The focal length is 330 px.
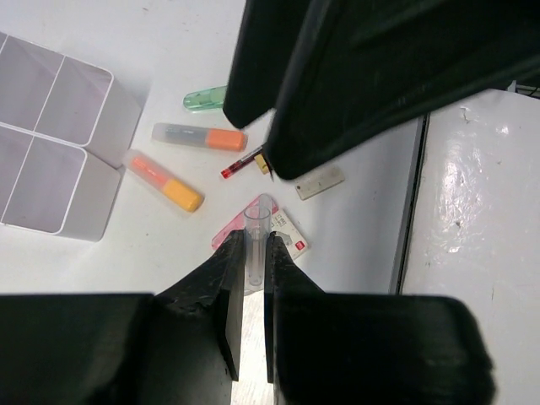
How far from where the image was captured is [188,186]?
398mm

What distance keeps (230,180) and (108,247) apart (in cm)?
16.5

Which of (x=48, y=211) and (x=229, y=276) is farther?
(x=48, y=211)

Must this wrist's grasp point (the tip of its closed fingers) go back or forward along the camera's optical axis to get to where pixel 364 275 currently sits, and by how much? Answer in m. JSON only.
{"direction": "forward", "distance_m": 0.205}

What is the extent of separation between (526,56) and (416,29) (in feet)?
0.091

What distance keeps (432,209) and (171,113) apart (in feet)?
1.100

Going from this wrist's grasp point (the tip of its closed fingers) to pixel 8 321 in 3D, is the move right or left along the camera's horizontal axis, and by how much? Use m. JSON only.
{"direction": "left", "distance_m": 0.019}

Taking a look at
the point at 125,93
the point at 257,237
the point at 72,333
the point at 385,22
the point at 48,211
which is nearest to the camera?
the point at 72,333

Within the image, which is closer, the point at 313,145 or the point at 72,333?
the point at 72,333

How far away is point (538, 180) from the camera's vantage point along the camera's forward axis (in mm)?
360

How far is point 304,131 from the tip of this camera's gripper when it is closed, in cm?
7.8

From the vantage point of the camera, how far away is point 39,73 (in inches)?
14.98

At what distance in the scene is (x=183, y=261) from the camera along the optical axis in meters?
0.376

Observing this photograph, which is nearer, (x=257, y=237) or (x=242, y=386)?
(x=257, y=237)

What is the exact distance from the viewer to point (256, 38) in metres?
0.116

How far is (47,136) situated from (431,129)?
1.376 feet

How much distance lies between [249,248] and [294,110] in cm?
7.0

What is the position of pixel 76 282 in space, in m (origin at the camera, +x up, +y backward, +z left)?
(-0.089, -0.383, 0.226)

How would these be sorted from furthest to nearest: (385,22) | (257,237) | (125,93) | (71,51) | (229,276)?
1. (71,51)
2. (125,93)
3. (257,237)
4. (229,276)
5. (385,22)

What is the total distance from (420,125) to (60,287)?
0.465 meters

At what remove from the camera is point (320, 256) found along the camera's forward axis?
0.363 m

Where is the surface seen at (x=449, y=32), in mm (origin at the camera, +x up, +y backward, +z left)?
(40, -76, -42)

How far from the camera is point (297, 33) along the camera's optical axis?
12.1 cm

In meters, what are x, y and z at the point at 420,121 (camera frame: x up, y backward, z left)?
(0.100, -0.392, -0.179)

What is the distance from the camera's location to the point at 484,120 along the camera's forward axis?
1.248 feet

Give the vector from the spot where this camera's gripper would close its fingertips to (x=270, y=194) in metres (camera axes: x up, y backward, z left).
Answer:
(0.030, -0.237, -0.006)

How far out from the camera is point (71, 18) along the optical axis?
0.483 m
